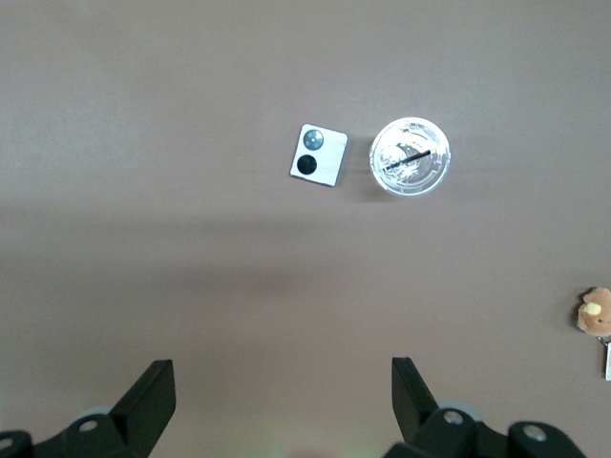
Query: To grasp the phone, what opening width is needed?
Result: 7.5 cm
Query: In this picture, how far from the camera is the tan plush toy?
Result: 58.2 cm
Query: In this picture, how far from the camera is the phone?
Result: 59.3 cm
